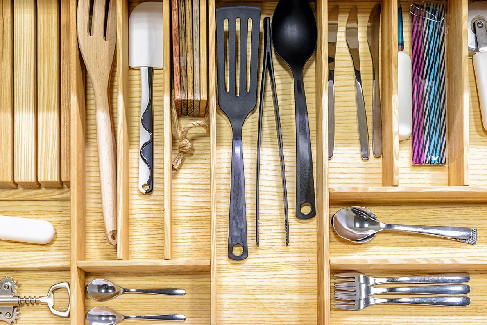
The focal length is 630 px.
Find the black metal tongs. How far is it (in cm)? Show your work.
Position in the image: (260, 124)
Opposite edges: (267, 17), (286, 244)
Apparent span = sqrt((286 - 267)**2 + (244 - 17)**2) = 228 px
Actual span ~ 31.2 cm
Distance = focal length * actual span / apparent span = 630 * 31.2 / 228 = 86.2 cm
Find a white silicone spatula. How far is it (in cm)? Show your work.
Position in the image: (146, 62)
Opposite edges: (145, 192), (146, 1)
Apparent span = sqrt((146 - 145)**2 + (192 - 1)**2) = 191 px
Actual span ~ 25.7 cm
Distance = focal length * actual span / apparent span = 630 * 25.7 / 191 = 84.8 cm
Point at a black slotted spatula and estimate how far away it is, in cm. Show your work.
Position in the image: (237, 106)
Opposite edges: (237, 5), (237, 258)
Apparent span = 258 - 5 = 253 px
Actual span ~ 33.8 cm
Distance = focal length * actual span / apparent span = 630 * 33.8 / 253 = 84.2 cm
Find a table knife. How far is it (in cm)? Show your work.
Position in the image: (358, 78)
Opposite edges: (351, 9), (365, 159)
Apparent span = sqrt((365 - 351)**2 + (159 - 9)**2) = 151 px
Actual span ~ 20.7 cm
Distance = focal length * actual span / apparent span = 630 * 20.7 / 151 = 86.4 cm
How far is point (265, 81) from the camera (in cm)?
86.3
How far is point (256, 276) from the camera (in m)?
0.847
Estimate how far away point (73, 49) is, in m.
0.802
